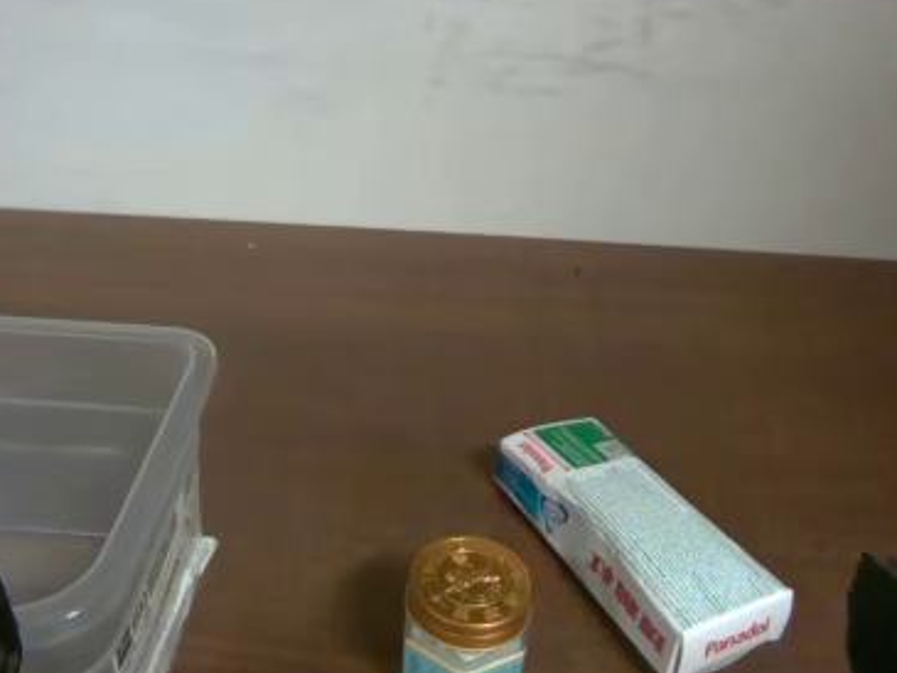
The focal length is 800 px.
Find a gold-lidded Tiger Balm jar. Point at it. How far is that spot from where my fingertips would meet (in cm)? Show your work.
Where the fingertips would meet: pixel (396, 617), depth ≈ 9.5 cm
Gold-lidded Tiger Balm jar: pixel (468, 593), depth ≈ 24.9 cm
Forward = object depth - fingertip depth = 24.9 - 9.5 = 15.4 cm
Right of the fingertips ≈ 2.2 cm
Down from the fingertips ≈ 4.9 cm
Total distance = sqrt(forward^2 + right^2 + down^2) = sqrt(15.4^2 + 2.2^2 + 4.9^2) = 16.3 cm
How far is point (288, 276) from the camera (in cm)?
54.8
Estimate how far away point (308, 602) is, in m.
0.308
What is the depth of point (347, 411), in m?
0.417
